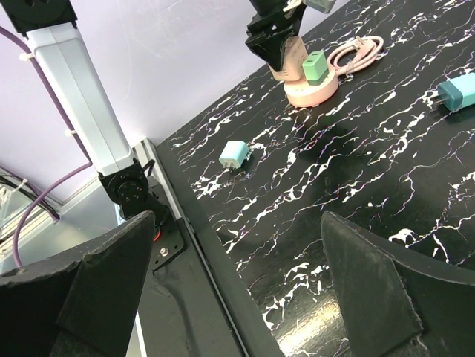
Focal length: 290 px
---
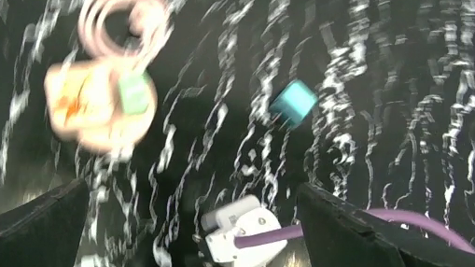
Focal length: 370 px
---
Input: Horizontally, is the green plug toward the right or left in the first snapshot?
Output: right
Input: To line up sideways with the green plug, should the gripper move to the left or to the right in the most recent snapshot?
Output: left
